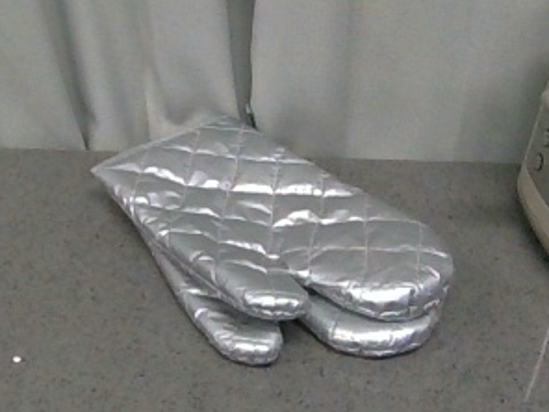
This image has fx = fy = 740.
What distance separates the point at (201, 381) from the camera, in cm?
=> I'd say 46.0 cm.
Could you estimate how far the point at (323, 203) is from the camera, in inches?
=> Depth: 22.4 in.
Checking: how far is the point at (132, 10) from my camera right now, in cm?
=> About 61.4 cm.
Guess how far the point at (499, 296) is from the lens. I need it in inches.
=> Looks like 21.8 in.
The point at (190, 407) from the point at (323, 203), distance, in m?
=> The distance is about 0.196 m.
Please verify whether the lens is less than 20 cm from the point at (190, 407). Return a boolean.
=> False
